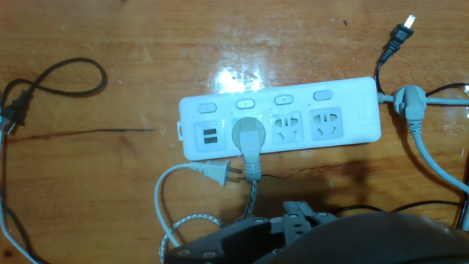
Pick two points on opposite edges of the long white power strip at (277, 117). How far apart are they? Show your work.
Physical size ≈ 6.9 cm
Endpoints: (274, 88), (281, 151)
Apparent size = √((281 − 274)² + (151 − 88)²) = 63 px
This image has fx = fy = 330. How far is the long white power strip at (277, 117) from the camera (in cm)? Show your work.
Depth = focal length × physical size ÷ apparent size = 330 × 6.9 ÷ 63 = 36.1 cm
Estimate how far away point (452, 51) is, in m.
0.39
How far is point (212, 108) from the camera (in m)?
0.36
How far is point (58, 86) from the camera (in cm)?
39.7
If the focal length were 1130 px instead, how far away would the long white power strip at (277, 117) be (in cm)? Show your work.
Depth = focal length × physical size ÷ apparent size = 1130 × 6.9 ÷ 63 = 123.8 cm
